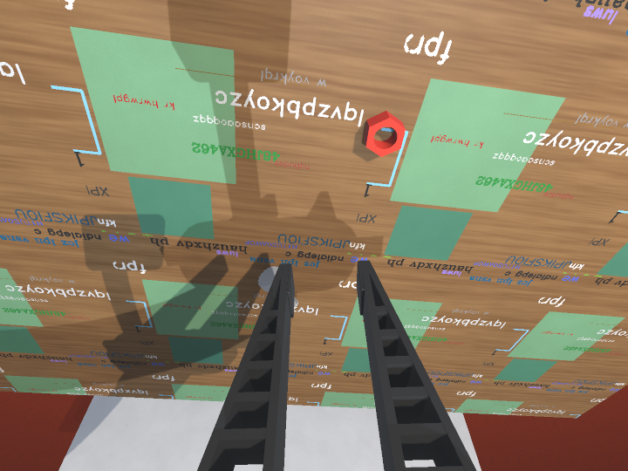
To line the gripper up with the spot at (580, 276), it needs to move 207 mm to the right.
Horizontally, the nut at (389, 142) is offset from the gripper to the right.
The left/right displacement of the spot at (215, 120) relative to the tool tip is 57 mm to the left.
The along-axis distance from the fingertips to the nut at (389, 142) works out to 85 mm.
Measured along the approach axis, the fingertips are short of the spot at (215, 120) by 89 mm.
Along the camera's viewing axis, the spot at (580, 276) is 270 mm out.
From the end effector fingertips to the spot at (171, 356) it is 273 mm.
